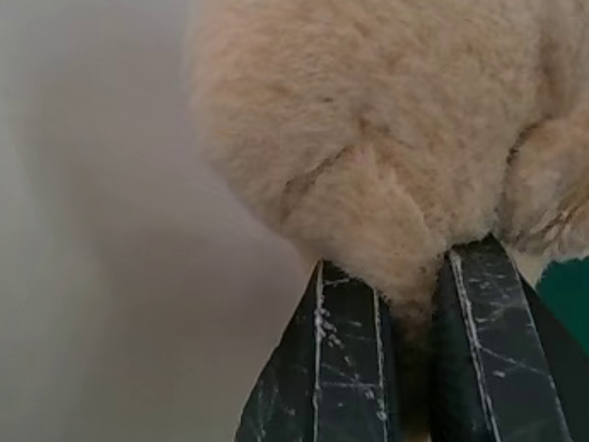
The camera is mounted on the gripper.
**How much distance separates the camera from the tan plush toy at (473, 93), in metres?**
0.078m

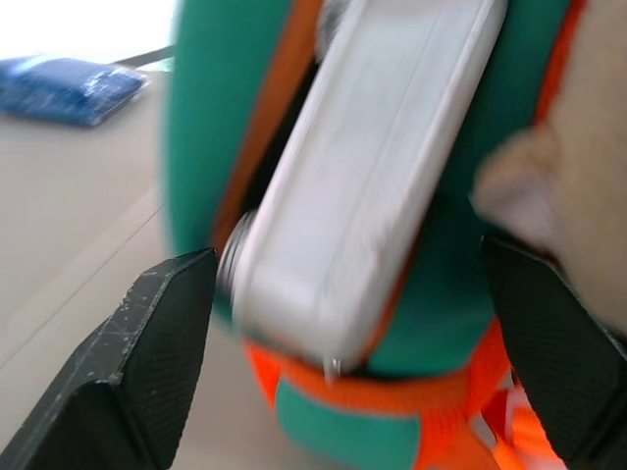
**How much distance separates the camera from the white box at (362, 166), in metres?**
0.079m

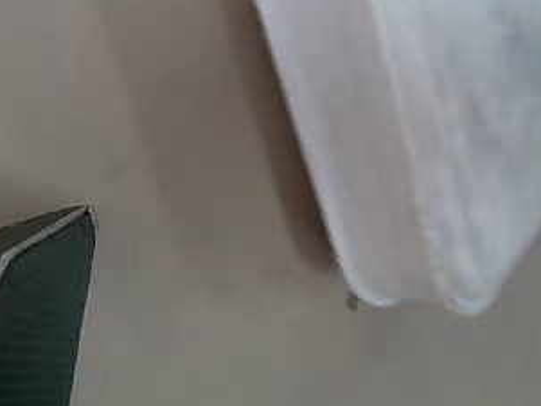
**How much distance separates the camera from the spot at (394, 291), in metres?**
0.133m

